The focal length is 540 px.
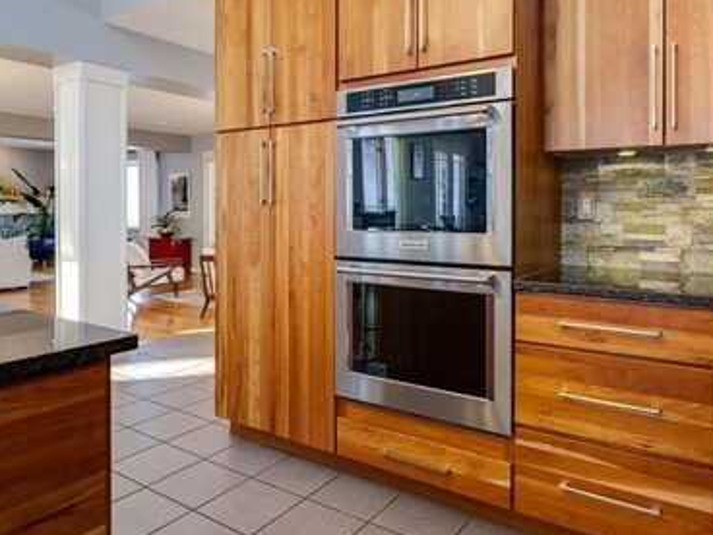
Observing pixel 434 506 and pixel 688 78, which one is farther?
pixel 434 506

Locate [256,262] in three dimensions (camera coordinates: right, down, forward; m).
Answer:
(-0.45, -0.03, 2.47)

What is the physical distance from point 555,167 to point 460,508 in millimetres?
1368

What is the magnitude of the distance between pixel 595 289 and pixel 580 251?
608 millimetres

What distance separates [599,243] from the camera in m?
2.17

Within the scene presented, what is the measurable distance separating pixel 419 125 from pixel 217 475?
1.69 meters

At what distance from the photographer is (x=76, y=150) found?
366 cm

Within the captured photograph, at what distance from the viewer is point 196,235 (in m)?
10.1

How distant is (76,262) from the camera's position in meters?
3.75

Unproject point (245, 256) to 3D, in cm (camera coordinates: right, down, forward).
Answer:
(-51, -6, 251)

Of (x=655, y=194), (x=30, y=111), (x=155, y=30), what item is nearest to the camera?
(x=655, y=194)

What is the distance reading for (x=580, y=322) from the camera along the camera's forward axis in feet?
5.55

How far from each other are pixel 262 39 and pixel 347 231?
97cm

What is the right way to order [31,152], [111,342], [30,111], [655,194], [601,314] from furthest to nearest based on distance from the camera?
[31,152], [30,111], [655,194], [601,314], [111,342]

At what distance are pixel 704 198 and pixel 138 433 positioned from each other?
279cm

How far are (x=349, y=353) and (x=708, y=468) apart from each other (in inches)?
48.3

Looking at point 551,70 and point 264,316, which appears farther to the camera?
point 264,316

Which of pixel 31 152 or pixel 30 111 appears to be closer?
pixel 30 111

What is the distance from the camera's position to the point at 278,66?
229 cm

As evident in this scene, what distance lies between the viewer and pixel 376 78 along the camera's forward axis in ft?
6.68

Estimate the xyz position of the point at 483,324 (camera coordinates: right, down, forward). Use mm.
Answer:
(436, 186, 1866)

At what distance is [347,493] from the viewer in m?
2.26

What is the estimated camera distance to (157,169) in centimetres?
1063
